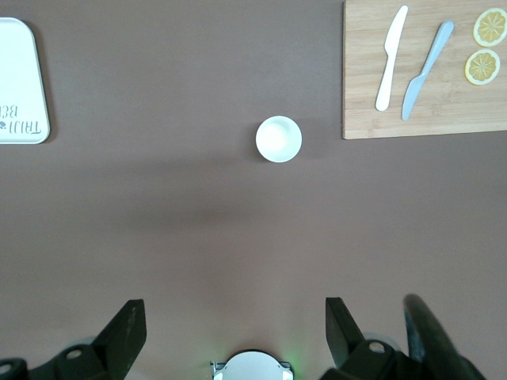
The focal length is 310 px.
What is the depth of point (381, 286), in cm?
66.6
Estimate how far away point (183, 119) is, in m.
0.583
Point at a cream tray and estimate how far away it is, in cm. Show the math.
Location: (20, 78)
Edge pixels: (25, 23), (25, 144)
Apparent size = 144 - 23 = 121 px
Real size ≈ 21.8 cm
Distance = focal length * real size / apparent size = 310 * 21.8 / 121 = 55.9 cm
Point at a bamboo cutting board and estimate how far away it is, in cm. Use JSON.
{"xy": [445, 87], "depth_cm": 54.6}
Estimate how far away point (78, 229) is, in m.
0.644
